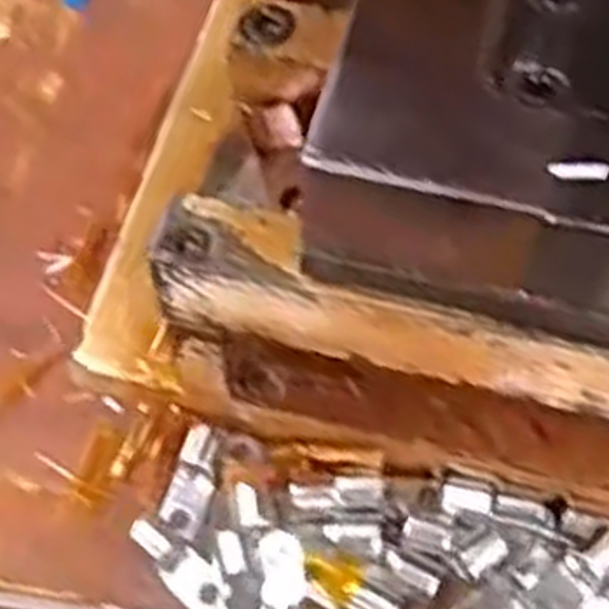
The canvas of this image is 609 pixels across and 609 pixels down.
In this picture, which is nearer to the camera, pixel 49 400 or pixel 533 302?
pixel 533 302

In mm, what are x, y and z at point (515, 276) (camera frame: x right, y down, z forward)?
(44, -6, 254)

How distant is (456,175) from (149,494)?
144mm

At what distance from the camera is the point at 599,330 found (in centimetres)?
25.7

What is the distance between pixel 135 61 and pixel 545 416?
185mm

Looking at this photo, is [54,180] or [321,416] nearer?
[321,416]

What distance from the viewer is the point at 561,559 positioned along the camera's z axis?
12.33 inches

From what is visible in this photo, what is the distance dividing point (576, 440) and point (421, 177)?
0.122m

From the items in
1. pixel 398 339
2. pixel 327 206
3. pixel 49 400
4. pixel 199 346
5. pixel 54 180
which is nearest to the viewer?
pixel 327 206

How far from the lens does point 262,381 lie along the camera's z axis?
1.092 ft

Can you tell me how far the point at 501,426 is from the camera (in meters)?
0.331

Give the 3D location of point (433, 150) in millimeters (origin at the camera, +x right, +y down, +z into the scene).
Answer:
(26, -31, 240)

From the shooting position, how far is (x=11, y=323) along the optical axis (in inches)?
14.23

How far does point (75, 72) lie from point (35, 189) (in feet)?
0.163

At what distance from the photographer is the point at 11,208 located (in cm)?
38.4

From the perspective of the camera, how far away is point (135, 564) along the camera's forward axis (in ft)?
1.059

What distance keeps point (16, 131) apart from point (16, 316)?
2.88 inches

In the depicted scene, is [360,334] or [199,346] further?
[199,346]

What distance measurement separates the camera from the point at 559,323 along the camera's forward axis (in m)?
0.259

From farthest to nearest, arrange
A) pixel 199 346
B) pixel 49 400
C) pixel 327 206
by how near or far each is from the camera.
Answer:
pixel 49 400
pixel 199 346
pixel 327 206

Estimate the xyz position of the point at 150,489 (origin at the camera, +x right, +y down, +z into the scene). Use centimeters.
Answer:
(-4.3, 5.1, 33.2)

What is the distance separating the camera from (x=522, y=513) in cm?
32.0
